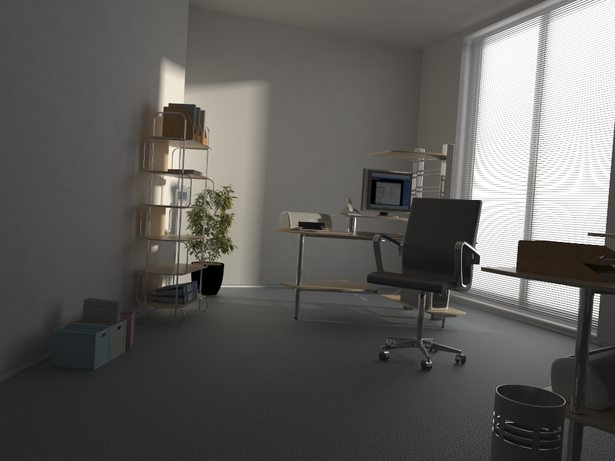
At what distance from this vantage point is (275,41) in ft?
19.6

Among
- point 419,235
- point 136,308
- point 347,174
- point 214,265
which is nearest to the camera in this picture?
point 419,235

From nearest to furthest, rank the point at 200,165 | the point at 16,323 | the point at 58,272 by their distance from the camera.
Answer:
1. the point at 16,323
2. the point at 58,272
3. the point at 200,165

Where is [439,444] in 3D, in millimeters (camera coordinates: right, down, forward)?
(535, 865, 2151)

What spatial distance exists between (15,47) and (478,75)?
4604 mm

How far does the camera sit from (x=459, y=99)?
19.5ft

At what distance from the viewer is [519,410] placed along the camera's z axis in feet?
5.30

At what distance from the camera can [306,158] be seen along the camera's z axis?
6.20 m

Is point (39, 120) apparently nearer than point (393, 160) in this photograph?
Yes

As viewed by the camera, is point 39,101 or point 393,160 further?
point 393,160

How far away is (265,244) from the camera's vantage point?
240 inches

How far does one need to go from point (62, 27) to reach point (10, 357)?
1.78 metres

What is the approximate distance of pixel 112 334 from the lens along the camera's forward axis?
3.00m

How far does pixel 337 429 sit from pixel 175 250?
269 cm

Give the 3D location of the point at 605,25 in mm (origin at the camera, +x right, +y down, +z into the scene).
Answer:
(2413, -1660, 4310)

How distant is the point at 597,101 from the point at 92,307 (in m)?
4.22

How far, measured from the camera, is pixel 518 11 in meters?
5.13

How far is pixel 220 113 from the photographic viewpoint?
582cm

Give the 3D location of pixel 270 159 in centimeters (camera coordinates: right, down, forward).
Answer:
(-42, -81, 604)

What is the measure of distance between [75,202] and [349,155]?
3.81 meters

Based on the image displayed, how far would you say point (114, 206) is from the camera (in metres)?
3.67

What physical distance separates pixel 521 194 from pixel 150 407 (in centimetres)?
402

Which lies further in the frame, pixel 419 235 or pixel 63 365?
pixel 419 235
